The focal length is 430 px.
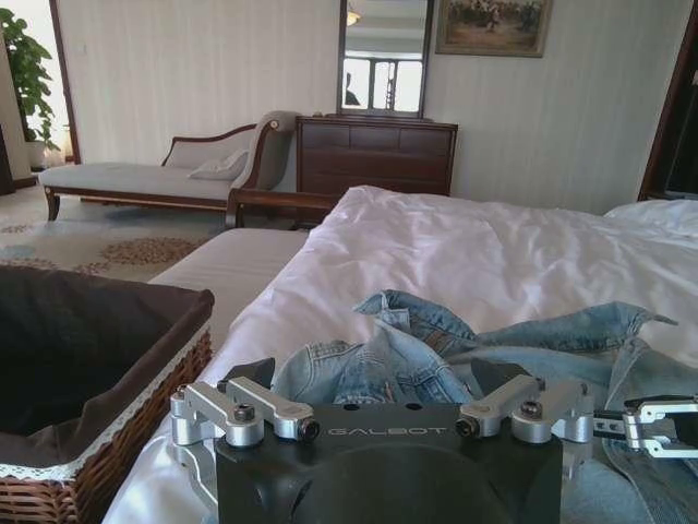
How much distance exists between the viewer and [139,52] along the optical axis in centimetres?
348.7

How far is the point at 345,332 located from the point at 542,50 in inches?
134.46

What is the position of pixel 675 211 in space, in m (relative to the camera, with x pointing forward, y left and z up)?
(1.508, -1.147, 0.198)

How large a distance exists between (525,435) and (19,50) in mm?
5933

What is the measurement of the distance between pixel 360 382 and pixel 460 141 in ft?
11.10

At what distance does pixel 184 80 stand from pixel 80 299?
3.44m

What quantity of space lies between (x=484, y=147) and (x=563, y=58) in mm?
834

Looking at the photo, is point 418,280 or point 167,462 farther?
point 418,280

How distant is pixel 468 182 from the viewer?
11.713 ft

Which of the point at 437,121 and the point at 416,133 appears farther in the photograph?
the point at 437,121

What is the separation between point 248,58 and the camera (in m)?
3.42

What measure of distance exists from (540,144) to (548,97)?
0.35m

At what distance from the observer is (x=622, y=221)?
1.61m

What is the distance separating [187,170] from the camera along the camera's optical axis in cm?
340.9

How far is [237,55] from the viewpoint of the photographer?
134.77 inches

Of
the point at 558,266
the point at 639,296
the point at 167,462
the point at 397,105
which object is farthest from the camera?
the point at 397,105

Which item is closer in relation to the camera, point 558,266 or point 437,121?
point 558,266

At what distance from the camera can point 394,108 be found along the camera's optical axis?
3.42 meters

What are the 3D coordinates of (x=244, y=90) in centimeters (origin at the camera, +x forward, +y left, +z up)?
(350.5, 87.3, 145.0)

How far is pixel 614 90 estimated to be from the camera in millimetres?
3230

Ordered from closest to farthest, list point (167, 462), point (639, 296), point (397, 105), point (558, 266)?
point (167, 462) → point (639, 296) → point (558, 266) → point (397, 105)

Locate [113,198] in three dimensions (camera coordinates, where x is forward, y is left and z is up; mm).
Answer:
(3170, 1764, 512)

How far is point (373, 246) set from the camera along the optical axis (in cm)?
102.0
